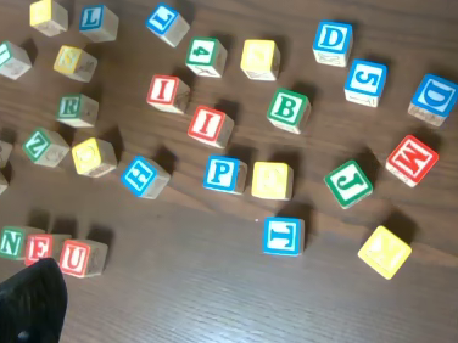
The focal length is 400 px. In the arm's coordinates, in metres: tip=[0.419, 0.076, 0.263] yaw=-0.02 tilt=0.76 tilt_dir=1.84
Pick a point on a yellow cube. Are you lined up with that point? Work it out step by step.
Yellow cube: at (272, 173)
Spot straight below the gripper: (331, 262)
Gap right in the image: about -0.046 m
Gap up in the image: about 0.075 m
Image right, in the arm's axes = (cos(yaw), sin(yaw)) = (cos(-0.02), sin(-0.02)) = (1.000, -0.020)
Image up, in the arm's axes = (-sin(yaw), cos(yaw)) = (0.020, 1.000)
Move = gap right * image right + gap up * image up = -0.046 * (1.000, -0.020) + 0.075 * (0.020, 1.000) = (-0.044, 0.076) m
Goal = tip + move = (0.419, 0.076) + (-0.044, 0.076) = (0.375, 0.152) m
Distance to move = sqrt((-0.044)^2 + 0.076^2) = 0.088 m
Lined up (within 0.02 m)? 0.088 >= 0.02, so no
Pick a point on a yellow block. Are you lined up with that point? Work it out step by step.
Yellow block: at (385, 252)
Spot straight below the gripper: (331, 262)
Gap right in the image: about 0.044 m
Gap up in the image: about 0.009 m
Image right, in the arm's axes = (cos(yaw), sin(yaw)) = (cos(-0.02), sin(-0.02)) = (1.000, -0.020)
Image up, in the arm's axes = (-sin(yaw), cos(yaw)) = (0.020, 1.000)
Move = gap right * image right + gap up * image up = 0.044 * (1.000, -0.020) + 0.009 * (0.020, 1.000) = (0.044, 0.008) m
Goal = tip + move = (0.419, 0.076) + (0.044, 0.008) = (0.463, 0.084) m
Distance to move = sqrt(0.044^2 + 0.008^2) = 0.045 m
Lined up (within 0.02 m)? 0.045 >= 0.02, so no
